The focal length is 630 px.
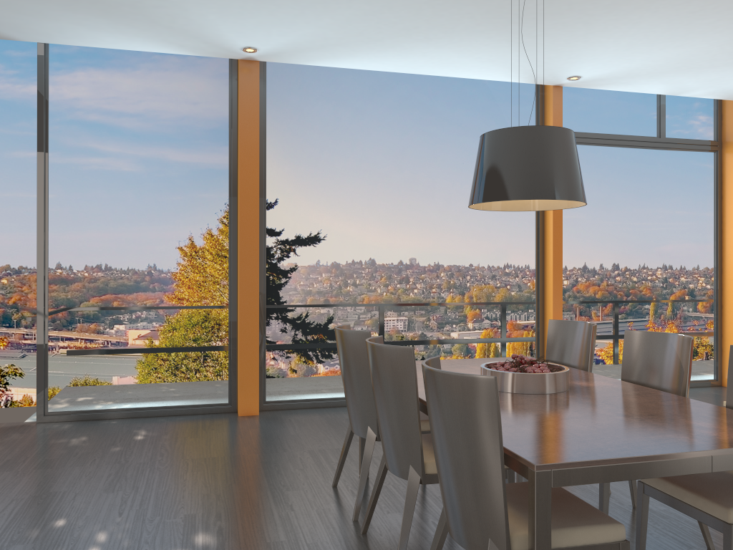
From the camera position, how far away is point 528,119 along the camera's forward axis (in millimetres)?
6526

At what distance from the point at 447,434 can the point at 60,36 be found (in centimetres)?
470

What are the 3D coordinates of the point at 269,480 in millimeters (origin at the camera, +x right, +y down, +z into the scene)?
(-594, 1289, 3886)

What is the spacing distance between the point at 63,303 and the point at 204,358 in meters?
1.27

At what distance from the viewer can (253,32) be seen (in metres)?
4.97

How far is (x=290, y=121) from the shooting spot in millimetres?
5910

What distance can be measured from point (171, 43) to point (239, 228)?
161 centimetres

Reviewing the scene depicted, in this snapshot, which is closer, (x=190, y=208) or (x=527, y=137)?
(x=527, y=137)

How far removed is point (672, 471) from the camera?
1987mm

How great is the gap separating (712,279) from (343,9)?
5.17m

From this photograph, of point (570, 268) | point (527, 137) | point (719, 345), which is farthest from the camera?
point (719, 345)

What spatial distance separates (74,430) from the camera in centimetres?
508

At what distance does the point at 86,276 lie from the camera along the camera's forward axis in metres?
5.46

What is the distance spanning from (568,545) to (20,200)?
7.68m

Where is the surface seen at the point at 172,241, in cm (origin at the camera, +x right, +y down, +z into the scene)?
(-173, -25, 564)

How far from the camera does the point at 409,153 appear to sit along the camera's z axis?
620 cm

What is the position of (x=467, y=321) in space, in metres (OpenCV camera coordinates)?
(1.01, 0.52, 6.35)

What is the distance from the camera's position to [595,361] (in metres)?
6.72

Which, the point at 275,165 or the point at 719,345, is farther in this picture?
the point at 719,345

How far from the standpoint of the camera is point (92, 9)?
4536mm

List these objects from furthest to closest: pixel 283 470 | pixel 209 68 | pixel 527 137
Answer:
1. pixel 209 68
2. pixel 283 470
3. pixel 527 137

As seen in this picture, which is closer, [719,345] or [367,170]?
[367,170]

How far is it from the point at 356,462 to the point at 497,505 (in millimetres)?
2428
